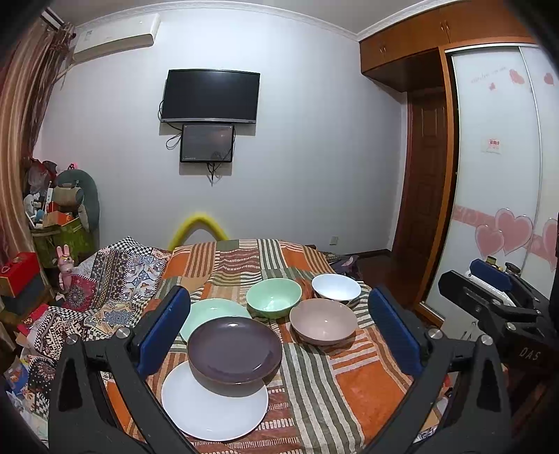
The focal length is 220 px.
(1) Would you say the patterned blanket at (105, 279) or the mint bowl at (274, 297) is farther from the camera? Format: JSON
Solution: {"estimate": "patterned blanket"}
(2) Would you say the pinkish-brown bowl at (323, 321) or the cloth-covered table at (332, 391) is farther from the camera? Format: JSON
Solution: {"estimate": "pinkish-brown bowl"}
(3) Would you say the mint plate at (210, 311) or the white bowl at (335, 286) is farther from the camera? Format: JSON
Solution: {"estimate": "white bowl"}
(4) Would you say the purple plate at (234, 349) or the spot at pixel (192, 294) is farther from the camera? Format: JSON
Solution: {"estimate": "spot at pixel (192, 294)"}
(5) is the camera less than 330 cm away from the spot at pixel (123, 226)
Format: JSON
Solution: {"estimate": true}
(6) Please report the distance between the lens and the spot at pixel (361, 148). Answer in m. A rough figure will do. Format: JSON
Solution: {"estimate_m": 1.94}
